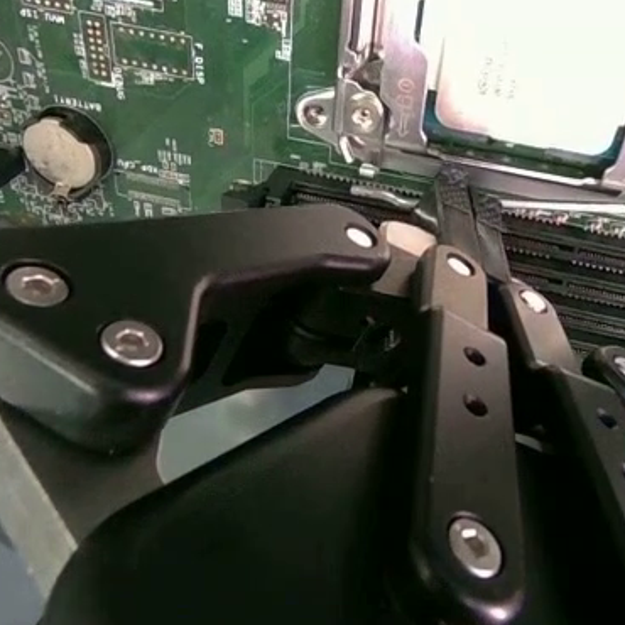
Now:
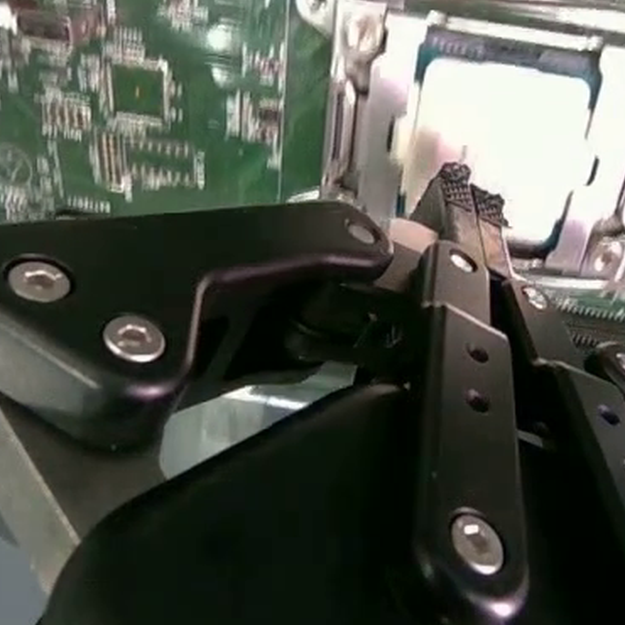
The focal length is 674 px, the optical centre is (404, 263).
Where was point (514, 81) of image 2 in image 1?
out of view
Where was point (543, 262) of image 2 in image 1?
[599, 180]
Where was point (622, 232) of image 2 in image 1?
out of view
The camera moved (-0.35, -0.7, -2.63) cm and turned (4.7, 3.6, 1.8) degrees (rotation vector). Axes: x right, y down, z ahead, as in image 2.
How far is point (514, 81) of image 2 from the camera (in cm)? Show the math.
Match in image 1: out of view, so can't triangulate
Estimated depth ≈ 15.3 cm
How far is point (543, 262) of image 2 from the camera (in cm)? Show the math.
Match in image 1: (599, 180)
Lens distortion: small
Corrected for the turn = (599, 180) rotated by (-4.7, -3.6, -1.8) degrees = (551, 231)
Parallax in y = 231 - 262 = -31 px
Pixels from centre = 231 - 263 = -32 px
Depth = (focal length × move down - pixels from centre × move ahead) / parallax = (674 × (-0.7) - (-32) × (-2.63)) / (-31) = (-471.8 - 84.16) / (-31) = -555.96 / (-31) = 17.9 cm
